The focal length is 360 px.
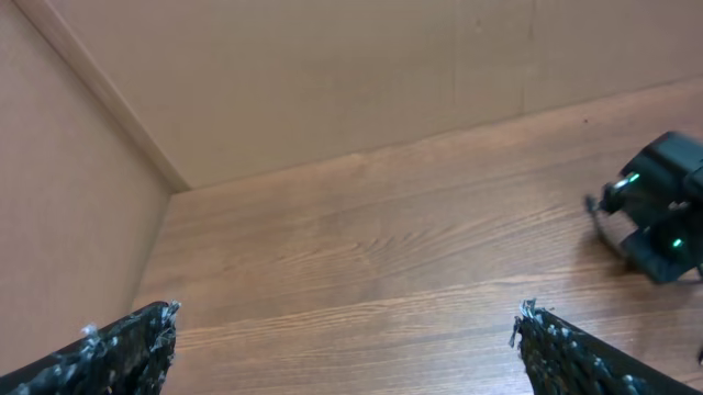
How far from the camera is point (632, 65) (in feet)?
2.361

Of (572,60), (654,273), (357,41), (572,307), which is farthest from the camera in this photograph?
(572,60)

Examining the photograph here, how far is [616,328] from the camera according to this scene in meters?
0.483

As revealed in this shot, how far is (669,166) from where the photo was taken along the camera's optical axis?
0.380m

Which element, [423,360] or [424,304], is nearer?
[423,360]

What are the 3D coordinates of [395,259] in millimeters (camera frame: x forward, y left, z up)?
(635, -76, -108)

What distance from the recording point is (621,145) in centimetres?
67.7

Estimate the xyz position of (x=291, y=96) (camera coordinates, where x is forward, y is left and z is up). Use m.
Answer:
(0.735, 0.127, 0.211)

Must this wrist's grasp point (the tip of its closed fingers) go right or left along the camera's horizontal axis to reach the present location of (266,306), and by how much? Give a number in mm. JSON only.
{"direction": "left", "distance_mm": 154}

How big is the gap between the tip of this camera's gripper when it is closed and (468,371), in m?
0.476

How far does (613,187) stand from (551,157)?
23.2 centimetres

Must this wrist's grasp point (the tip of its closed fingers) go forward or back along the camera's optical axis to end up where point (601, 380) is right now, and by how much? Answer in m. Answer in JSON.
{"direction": "back", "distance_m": 0.028}

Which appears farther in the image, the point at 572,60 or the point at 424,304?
the point at 572,60

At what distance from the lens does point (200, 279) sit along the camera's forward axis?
71.3cm

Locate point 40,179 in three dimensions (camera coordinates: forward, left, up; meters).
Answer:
(0.600, 0.532, 0.033)

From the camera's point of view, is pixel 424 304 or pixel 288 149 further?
pixel 288 149

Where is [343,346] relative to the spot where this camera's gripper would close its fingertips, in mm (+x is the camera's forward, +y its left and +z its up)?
(462, 15, -197)

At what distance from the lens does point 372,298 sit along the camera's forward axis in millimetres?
597

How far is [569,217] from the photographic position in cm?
60.5

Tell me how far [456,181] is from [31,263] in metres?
0.747

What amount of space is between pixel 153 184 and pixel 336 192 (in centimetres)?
47.0

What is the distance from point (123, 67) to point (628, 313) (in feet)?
3.068

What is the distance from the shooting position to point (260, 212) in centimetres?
79.4

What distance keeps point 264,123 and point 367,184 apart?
0.860ft

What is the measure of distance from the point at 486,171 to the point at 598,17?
0.340 metres

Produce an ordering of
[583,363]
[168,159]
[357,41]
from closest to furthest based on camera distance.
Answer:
[583,363], [357,41], [168,159]

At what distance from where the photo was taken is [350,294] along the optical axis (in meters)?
0.611
